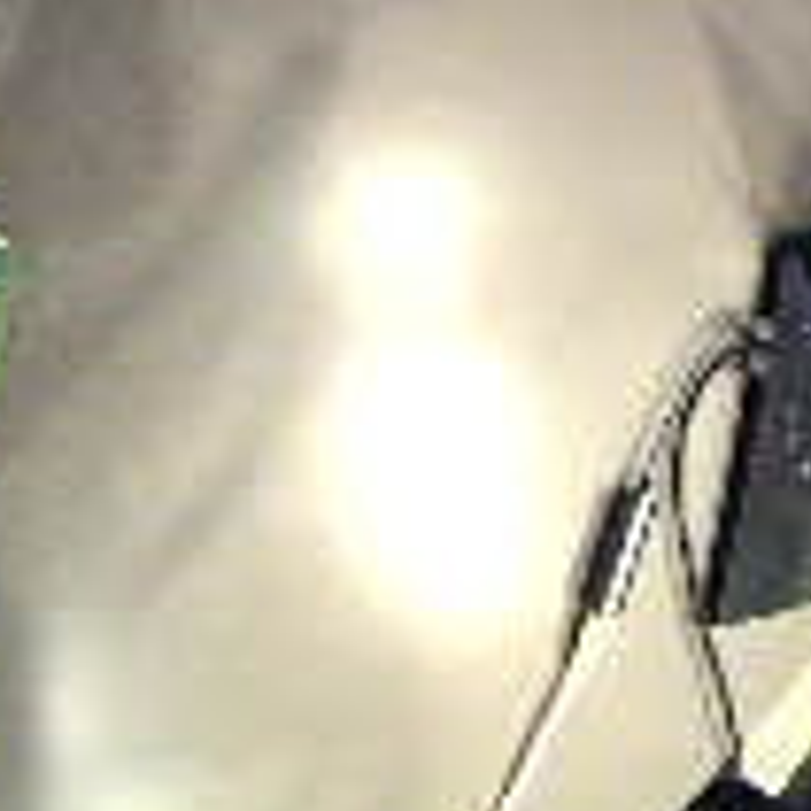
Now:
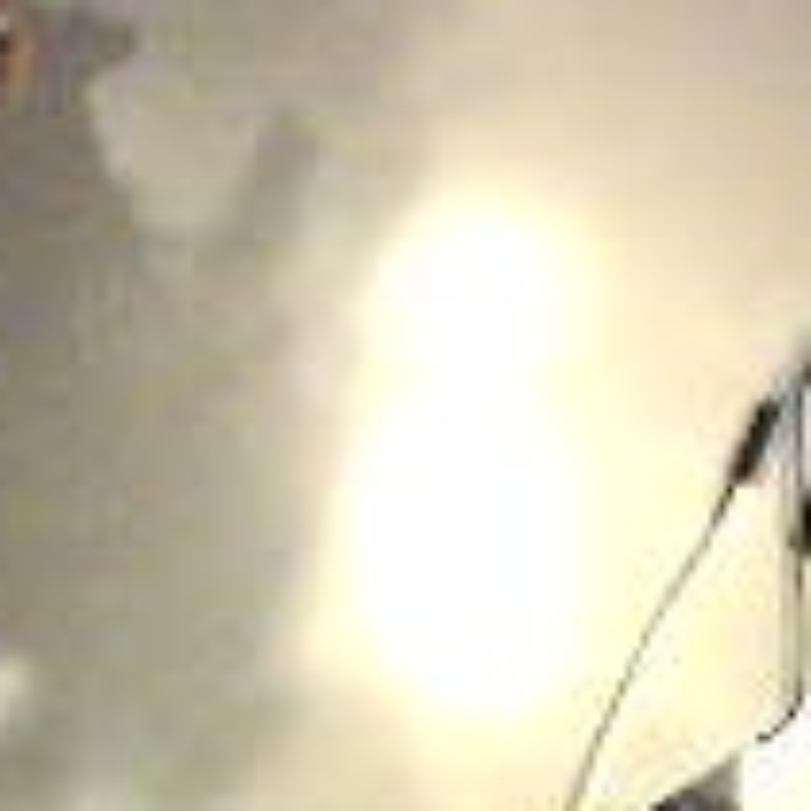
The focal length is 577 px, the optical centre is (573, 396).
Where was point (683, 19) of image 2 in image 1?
out of view
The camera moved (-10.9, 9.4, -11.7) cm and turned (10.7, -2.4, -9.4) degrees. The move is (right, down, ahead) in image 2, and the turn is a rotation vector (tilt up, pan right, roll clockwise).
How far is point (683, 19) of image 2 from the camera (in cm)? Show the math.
In image 1: out of view, so can't triangulate
Depth ≈ 31.9 cm
